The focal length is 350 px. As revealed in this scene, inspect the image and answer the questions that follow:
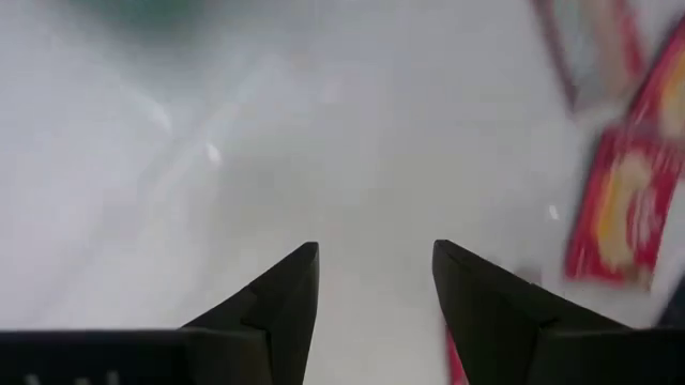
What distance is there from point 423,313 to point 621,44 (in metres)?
0.327

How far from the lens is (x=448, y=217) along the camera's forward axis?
0.310m

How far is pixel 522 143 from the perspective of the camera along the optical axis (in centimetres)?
32.6

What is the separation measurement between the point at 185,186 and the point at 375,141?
0.149 meters

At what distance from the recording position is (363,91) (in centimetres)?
28.0

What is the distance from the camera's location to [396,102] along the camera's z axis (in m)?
0.289

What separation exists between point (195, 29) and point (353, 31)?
4.64 inches

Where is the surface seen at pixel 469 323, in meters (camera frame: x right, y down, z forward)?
(0.029, 0.029, 0.080)

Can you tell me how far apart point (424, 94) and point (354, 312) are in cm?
19.4

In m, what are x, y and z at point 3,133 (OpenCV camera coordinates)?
(-0.215, -0.040, 0.216)

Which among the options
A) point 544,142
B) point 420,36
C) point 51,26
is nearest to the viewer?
point 51,26

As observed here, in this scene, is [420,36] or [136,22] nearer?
[136,22]

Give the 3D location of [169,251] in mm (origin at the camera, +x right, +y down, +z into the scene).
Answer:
(-126, 40, 248)

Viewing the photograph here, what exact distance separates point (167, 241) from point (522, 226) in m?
0.310

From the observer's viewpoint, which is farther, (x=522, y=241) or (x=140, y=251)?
(x=522, y=241)

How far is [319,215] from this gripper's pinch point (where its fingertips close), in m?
0.170

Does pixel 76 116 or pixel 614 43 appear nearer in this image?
pixel 76 116

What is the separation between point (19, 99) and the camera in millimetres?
217

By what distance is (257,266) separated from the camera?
10.46 inches

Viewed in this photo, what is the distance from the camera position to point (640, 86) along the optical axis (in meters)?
0.356

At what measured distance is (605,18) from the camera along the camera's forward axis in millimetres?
330

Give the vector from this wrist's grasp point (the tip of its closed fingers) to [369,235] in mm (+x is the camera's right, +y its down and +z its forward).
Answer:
(10, 14, 180)

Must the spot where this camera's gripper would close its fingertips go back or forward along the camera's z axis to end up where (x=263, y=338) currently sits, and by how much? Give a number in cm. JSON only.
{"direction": "back", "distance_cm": 5.4}

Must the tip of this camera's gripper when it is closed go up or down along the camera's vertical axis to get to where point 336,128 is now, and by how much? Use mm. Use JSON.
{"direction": "up", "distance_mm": 72}

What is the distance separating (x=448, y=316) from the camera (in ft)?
0.296

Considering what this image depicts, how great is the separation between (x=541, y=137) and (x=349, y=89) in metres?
0.195

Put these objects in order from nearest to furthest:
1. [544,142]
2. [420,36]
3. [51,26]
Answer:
[51,26] < [420,36] < [544,142]
